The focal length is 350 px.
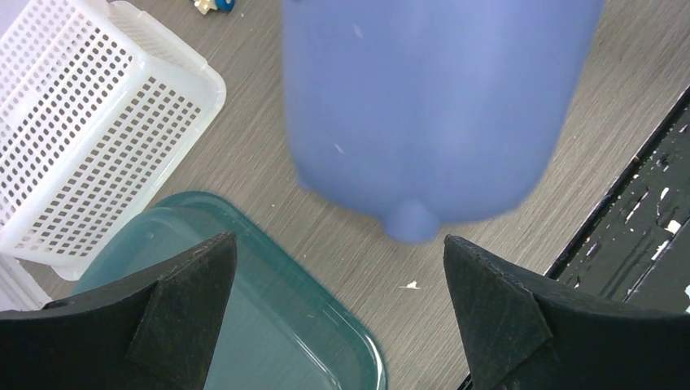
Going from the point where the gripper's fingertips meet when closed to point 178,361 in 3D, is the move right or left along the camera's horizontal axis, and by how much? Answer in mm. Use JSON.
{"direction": "left", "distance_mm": 44}

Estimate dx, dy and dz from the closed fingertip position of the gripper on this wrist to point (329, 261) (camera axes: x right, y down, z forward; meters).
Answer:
(-0.015, 0.056, 0.257)

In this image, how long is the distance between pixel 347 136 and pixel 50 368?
181mm

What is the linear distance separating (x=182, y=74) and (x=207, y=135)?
79 millimetres

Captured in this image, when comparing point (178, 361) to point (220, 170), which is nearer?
point (178, 361)

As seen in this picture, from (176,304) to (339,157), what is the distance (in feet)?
0.482

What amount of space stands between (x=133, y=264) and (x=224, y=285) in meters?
0.288

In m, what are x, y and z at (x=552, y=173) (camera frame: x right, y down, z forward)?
(0.222, -0.025, 0.373)

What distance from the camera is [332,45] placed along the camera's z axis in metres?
0.206

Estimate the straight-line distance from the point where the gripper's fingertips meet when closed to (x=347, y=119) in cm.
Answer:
9.2

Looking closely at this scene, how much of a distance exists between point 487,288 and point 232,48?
1.551ft

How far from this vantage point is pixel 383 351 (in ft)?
1.253

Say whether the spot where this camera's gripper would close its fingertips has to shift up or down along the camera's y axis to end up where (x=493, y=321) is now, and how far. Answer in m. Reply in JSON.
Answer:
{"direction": "down", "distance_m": 0.018}

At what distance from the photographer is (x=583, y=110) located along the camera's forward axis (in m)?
0.375

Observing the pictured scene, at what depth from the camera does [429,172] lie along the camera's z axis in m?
0.211

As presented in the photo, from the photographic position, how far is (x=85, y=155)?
1.248 feet

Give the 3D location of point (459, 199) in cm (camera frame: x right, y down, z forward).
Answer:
(7.1, 0.1, 21.8)

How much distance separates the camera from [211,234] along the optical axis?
438 millimetres

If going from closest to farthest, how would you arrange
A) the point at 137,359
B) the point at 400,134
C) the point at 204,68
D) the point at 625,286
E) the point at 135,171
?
the point at 137,359, the point at 400,134, the point at 625,286, the point at 135,171, the point at 204,68

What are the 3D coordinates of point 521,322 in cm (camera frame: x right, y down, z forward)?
(4.3, 3.0, 8.4)

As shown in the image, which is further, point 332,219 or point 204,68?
point 204,68

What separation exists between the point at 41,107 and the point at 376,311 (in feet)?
1.437

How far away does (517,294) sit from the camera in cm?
8.6

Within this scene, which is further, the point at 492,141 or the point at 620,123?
the point at 620,123

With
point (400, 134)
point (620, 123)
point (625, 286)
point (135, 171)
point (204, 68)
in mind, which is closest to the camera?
point (400, 134)

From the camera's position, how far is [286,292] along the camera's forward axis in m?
0.410

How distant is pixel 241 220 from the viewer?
0.433m
